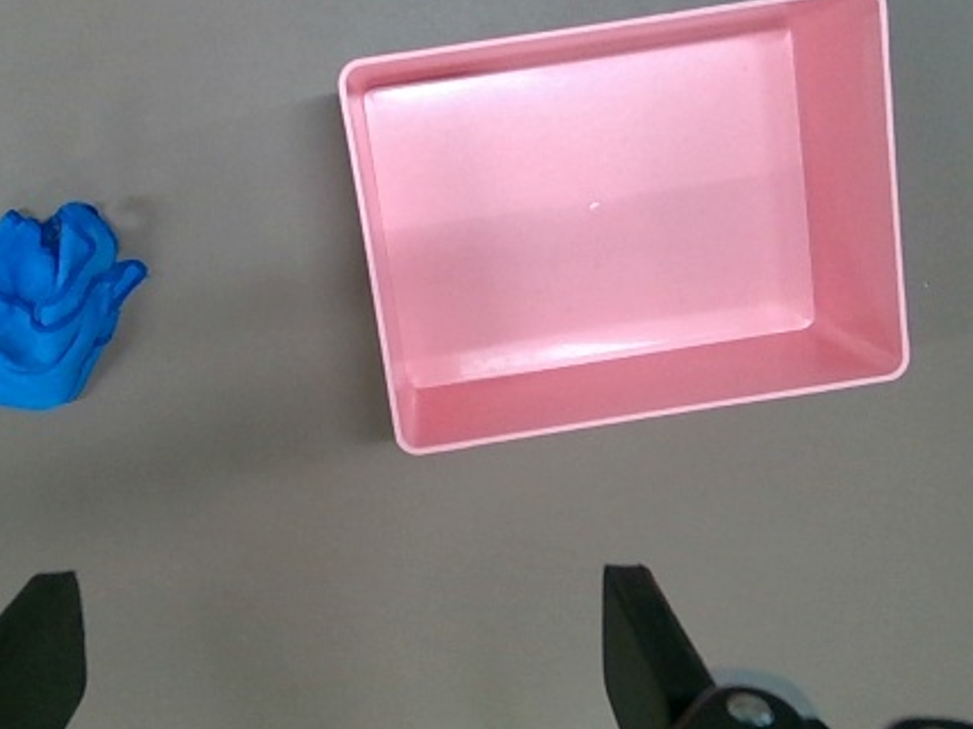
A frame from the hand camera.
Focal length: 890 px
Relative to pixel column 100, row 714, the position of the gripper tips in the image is higher.
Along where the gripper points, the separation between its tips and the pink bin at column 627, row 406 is 0.388m.
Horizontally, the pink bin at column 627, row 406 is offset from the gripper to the right.
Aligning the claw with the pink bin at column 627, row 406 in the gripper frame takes 0.158m to the right and 0.077m down.
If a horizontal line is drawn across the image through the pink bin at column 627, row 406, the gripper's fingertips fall below it.
